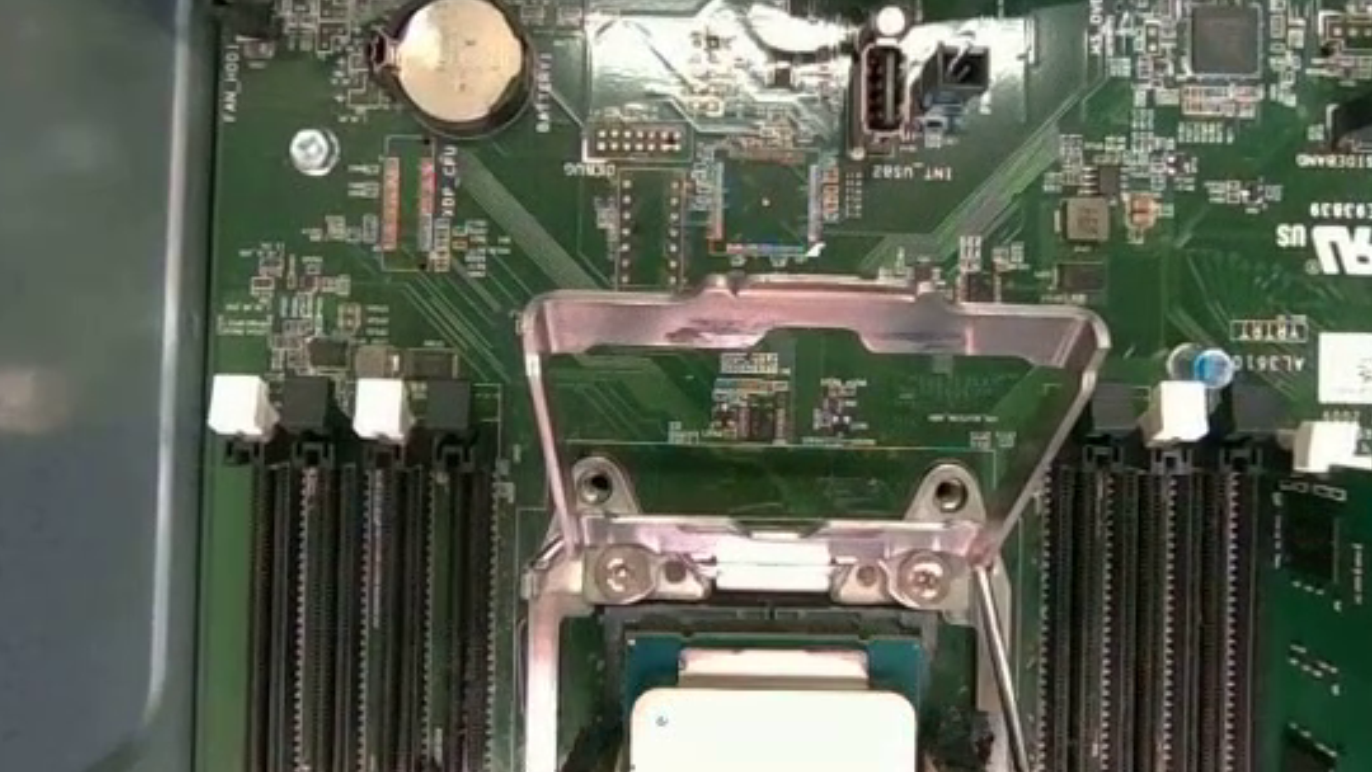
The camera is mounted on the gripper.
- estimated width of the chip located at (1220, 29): 1.1 cm.
